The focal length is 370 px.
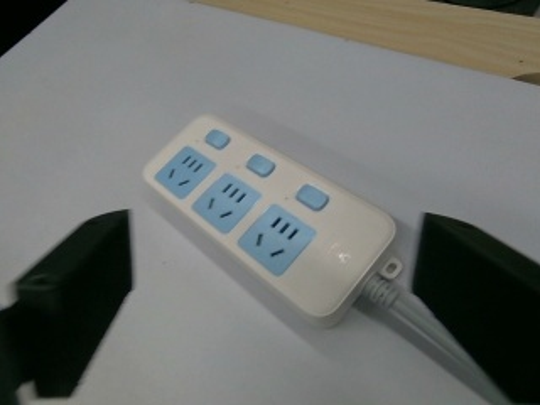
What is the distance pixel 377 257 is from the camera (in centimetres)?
19.6

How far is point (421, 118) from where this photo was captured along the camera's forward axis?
271mm

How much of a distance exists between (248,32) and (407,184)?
224 mm

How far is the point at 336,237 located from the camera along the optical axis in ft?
0.671

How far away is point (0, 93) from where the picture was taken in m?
0.406

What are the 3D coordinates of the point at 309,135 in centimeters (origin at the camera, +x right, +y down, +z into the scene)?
(2.9, -5.0, 28.2)

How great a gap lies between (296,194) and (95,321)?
160 millimetres

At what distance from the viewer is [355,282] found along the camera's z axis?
19.0cm

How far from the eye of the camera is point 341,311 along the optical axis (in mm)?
196

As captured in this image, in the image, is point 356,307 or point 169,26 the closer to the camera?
point 356,307

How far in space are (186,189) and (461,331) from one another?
187mm

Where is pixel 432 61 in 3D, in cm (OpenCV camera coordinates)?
(12.6, -11.0, 29.7)

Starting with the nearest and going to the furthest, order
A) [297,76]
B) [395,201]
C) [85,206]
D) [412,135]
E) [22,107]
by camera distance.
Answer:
[395,201] → [412,135] → [85,206] → [297,76] → [22,107]

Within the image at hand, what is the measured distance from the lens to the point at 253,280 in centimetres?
23.0

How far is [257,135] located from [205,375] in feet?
0.578

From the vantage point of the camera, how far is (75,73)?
392 millimetres

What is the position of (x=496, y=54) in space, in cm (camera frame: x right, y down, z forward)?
(18.1, -11.9, 31.1)

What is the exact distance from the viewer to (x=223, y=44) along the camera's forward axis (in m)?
0.360

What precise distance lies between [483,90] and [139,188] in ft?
0.870

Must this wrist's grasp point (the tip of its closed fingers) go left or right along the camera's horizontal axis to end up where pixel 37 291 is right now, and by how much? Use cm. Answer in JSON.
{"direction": "left", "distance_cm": 3.9}

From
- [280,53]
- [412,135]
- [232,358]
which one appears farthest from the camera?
[280,53]

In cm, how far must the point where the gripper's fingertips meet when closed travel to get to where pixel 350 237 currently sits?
10.2

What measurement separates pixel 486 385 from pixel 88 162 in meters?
0.319

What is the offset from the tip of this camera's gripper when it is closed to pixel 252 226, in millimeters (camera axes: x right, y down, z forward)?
(-9, 8, 104)

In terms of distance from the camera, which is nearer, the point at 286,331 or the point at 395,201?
the point at 286,331

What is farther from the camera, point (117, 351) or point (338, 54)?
point (338, 54)

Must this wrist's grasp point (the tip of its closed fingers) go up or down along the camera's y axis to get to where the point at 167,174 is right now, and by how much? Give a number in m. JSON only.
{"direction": "up", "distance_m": 0.026}
